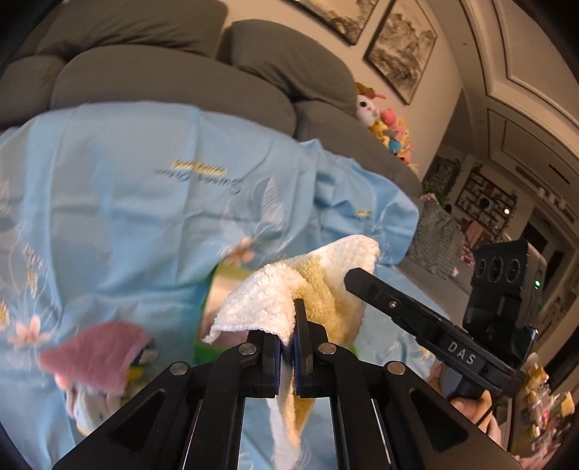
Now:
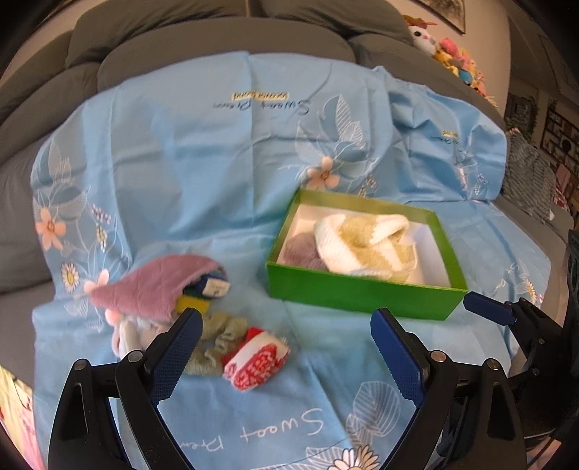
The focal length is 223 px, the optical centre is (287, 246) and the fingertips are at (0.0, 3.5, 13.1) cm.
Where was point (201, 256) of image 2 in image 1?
[133, 325]
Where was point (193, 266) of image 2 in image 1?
[130, 338]
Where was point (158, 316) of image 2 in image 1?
[112, 390]
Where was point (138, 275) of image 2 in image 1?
[82, 343]
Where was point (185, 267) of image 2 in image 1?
[123, 338]
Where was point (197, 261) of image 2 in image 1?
[130, 331]
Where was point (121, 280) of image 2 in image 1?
[66, 346]
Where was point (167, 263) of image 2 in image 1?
[106, 332]
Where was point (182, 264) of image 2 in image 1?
[119, 334]
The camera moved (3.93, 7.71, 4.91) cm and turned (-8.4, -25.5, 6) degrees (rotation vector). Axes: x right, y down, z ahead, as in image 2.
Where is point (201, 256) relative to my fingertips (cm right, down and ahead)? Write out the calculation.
Match in image 1: (133, 325)
Lens distortion: too large to triangulate
Depth: about 30.0 cm
Right of the camera: about -12.2 cm
Down from the camera: about 1.5 cm
Offset = (right, down, depth) - fingertips = (-12.2, 1.5, 30.0) - (0.0, 3.5, 13.1) = (-12.2, -2.0, 16.9) cm
Would the fingertips close on that exact spot? no
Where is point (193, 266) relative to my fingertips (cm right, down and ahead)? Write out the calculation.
Match in image 1: (130, 338)
Lens distortion: too large to triangulate
Depth: about 26.6 cm
Right of the camera: about -11.9 cm
Down from the camera: about 2.6 cm
Offset = (right, down, depth) - fingertips = (-11.9, 2.6, 26.6) - (0.0, 3.5, 13.1) = (-11.9, -0.9, 13.5) cm
Would the fingertips close on that exact spot? no
